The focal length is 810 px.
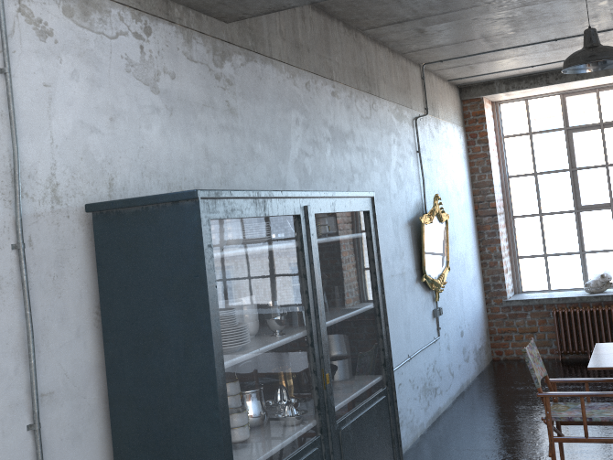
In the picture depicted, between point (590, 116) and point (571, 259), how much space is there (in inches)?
81.4

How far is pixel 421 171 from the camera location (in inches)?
357

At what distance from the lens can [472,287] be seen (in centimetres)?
1102

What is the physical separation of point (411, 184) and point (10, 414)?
619 cm

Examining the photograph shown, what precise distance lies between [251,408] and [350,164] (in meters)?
3.64

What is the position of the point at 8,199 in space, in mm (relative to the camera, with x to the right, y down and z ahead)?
(-1165, -117, 3107)

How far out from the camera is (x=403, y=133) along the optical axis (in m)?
8.63

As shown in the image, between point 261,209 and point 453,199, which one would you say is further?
point 453,199

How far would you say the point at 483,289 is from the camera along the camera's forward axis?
38.4ft

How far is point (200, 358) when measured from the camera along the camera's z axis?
3309 millimetres

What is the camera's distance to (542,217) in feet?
39.8

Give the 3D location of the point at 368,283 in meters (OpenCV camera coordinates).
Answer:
(0.39, 0.34, 5.27)

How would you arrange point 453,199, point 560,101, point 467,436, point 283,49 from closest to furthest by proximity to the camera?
1. point 283,49
2. point 467,436
3. point 453,199
4. point 560,101

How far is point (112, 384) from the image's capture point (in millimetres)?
3478

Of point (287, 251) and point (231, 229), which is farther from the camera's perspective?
point (287, 251)

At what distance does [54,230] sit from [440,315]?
20.8 ft

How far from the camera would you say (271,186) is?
212 inches

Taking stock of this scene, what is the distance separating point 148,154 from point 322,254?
1.16 m

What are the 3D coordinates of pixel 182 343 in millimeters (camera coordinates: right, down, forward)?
(-510, 465, 3339)

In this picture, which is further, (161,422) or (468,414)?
(468,414)

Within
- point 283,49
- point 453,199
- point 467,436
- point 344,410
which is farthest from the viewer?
point 453,199

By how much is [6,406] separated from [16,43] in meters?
1.44

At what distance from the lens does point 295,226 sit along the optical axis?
4277 millimetres
